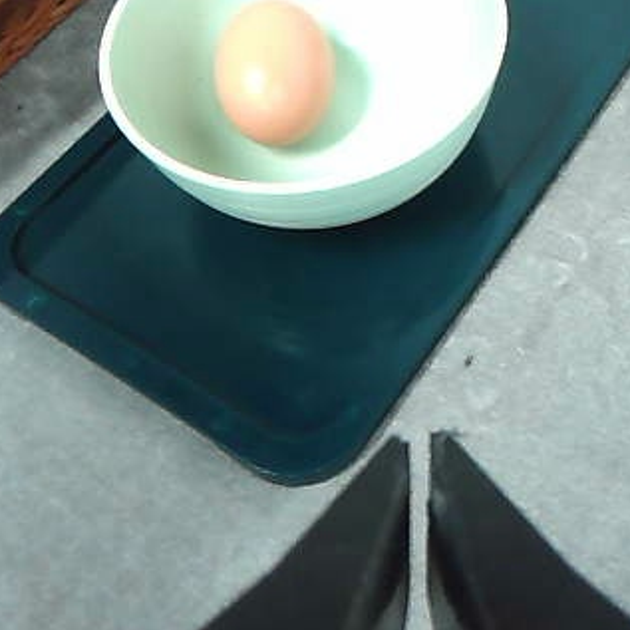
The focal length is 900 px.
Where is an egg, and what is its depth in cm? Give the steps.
Position in the image: (273, 54)
Edge pixels: (215, 72), (332, 72)
Span in the image = 332 - 215 = 117 px
Physical span ≈ 4.2 cm
Distance from the camera = focal length · physical span / span in the image = 900 · 4.2 / 117 = 32.3 cm
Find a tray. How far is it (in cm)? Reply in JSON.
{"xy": [283, 340], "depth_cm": 30.3}
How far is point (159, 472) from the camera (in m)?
0.286
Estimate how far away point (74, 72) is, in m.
0.380
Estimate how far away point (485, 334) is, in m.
0.304
